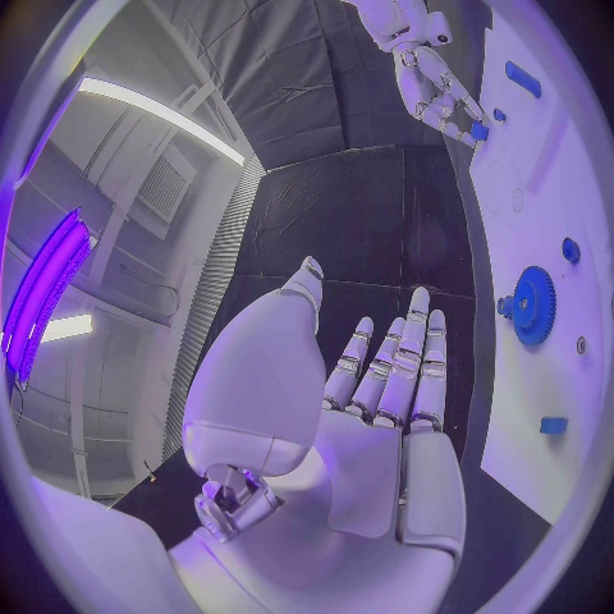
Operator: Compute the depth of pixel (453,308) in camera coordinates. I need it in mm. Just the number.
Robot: 526
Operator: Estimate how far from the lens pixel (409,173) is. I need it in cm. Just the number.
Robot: 76.0
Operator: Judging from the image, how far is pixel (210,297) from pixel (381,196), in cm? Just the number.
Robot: 124.1
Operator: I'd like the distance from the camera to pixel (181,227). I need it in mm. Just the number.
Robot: 1684
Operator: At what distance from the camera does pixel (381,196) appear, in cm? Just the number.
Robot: 78.5
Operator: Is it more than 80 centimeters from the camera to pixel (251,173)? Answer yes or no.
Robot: Yes
